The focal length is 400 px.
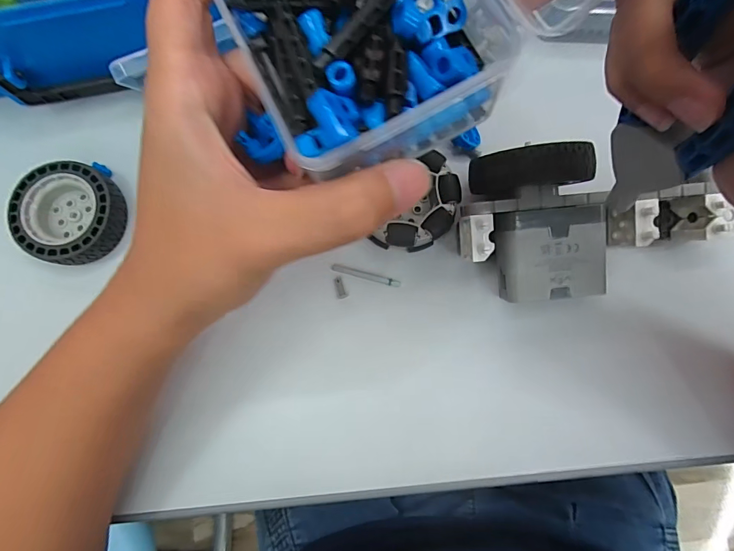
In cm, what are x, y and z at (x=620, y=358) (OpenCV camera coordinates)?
(15.2, 4.9, 23.8)

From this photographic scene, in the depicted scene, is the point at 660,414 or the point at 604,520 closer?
the point at 660,414

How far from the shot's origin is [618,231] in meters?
0.23

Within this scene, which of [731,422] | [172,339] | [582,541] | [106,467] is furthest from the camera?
[582,541]

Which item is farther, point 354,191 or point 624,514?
point 624,514

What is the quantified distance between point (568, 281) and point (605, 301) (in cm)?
4.3

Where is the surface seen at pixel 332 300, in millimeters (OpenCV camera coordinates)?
(-21, 15, 241)

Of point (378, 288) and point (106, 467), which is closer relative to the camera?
point (106, 467)

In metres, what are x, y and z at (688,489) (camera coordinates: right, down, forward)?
(0.664, 0.441, 0.821)

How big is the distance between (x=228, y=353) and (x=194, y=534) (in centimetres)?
75.4

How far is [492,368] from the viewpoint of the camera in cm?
23.8

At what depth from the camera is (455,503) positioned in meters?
0.35

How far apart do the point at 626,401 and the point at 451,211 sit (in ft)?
0.50

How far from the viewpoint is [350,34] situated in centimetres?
10.6

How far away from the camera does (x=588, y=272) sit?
8.58 inches

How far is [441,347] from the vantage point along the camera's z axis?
24.1 centimetres

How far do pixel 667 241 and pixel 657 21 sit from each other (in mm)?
172

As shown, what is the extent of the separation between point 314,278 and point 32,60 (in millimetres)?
205

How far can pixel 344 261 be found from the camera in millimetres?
247

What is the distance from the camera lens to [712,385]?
9.22 inches

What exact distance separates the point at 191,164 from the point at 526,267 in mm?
174

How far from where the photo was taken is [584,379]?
0.24 meters

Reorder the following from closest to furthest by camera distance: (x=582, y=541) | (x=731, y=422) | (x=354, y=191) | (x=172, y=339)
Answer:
(x=354, y=191) < (x=172, y=339) < (x=731, y=422) < (x=582, y=541)
